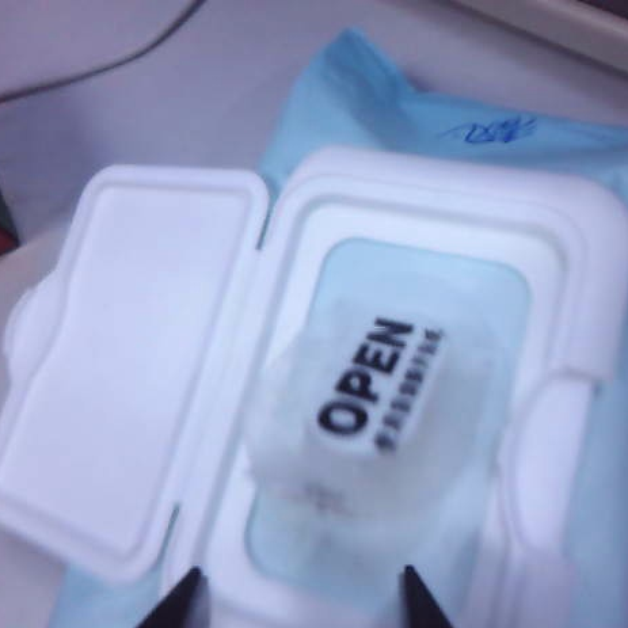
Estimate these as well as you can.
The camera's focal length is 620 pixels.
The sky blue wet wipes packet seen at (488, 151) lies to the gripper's right.
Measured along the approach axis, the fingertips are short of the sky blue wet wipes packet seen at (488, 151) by 4 inches.
